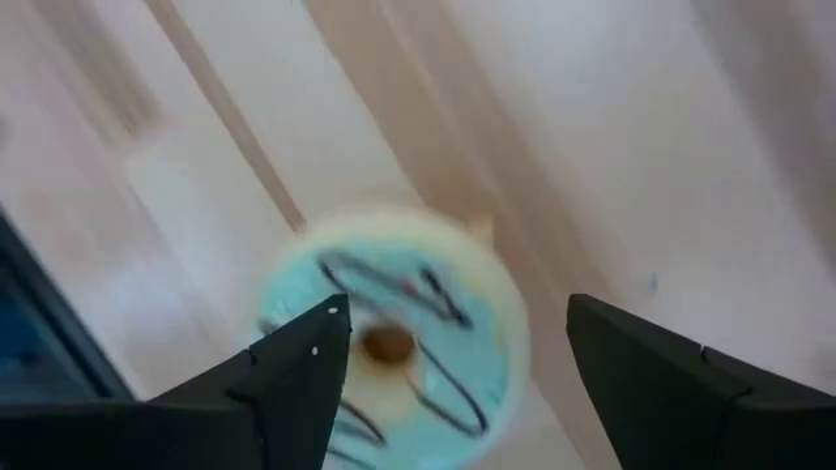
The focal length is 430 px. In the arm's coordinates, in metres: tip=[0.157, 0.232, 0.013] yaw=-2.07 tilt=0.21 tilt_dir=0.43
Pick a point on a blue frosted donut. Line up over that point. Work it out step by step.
Blue frosted donut: pixel (391, 346)
Going straight down, the gripper lands at: (460, 310)
Gap right in the image: about -0.018 m
Gap up in the image: about -0.012 m
Image right, in the arm's axes = (cos(yaw), sin(yaw)) = (cos(-2.07), sin(-2.07)) = (-0.479, -0.878)
Image up, in the arm's axes = (-sin(yaw), cos(yaw)) = (0.878, -0.479)
Move = gap right * image right + gap up * image up = -0.018 * (-0.479, -0.878) + (-0.012) * (0.878, -0.479) = (-0.002, 0.022) m
Target = tip + move = (0.157, 0.232) + (-0.002, 0.022) = (0.155, 0.254) m
Length of the move = sqrt((-0.002)^2 + 0.022^2) = 0.022 m
Already lined up (within 0.02 m)? 0.022 >= 0.02, so no
